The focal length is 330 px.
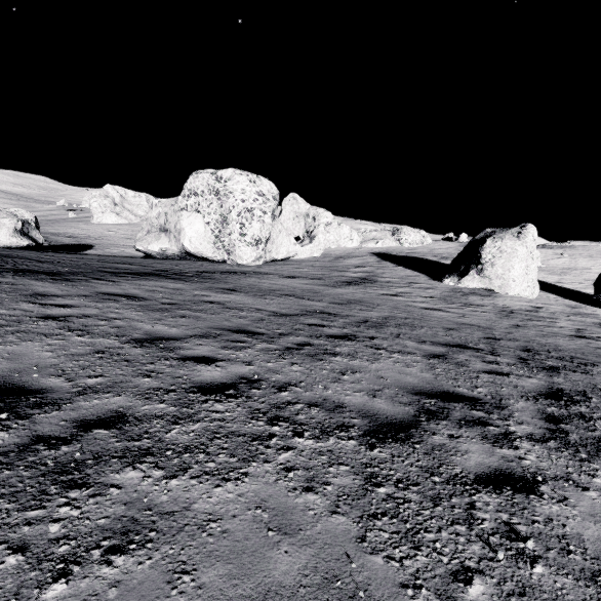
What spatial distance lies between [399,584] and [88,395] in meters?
3.37

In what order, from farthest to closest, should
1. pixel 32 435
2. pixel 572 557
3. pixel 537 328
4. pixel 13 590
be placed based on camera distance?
pixel 537 328 > pixel 32 435 > pixel 572 557 > pixel 13 590

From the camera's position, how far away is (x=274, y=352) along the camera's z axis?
5.93 meters

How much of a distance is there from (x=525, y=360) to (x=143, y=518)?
911 centimetres

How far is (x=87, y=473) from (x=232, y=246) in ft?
78.8

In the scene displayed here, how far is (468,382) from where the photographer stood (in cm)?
591

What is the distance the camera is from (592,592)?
2.11 metres

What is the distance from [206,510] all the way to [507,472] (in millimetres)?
2933

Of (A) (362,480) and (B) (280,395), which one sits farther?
(B) (280,395)

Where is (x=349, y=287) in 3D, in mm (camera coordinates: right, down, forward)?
(2741, -712, 18557)

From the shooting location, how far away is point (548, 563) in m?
2.28

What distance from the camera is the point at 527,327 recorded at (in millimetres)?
13580

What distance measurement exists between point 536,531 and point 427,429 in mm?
1433

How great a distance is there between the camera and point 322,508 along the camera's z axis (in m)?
2.45

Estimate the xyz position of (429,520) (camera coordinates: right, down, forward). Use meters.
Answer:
(0.98, 1.68, 2.50)

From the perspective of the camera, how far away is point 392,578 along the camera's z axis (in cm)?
198

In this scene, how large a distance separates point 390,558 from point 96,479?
2141mm

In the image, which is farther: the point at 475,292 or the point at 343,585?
the point at 475,292

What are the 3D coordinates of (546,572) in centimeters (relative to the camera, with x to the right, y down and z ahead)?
(165, 183, 220)

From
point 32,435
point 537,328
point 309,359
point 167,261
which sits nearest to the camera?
point 32,435

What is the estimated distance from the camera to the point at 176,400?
3.70 m

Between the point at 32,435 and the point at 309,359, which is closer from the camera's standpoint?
the point at 32,435

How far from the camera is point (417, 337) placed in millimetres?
8942
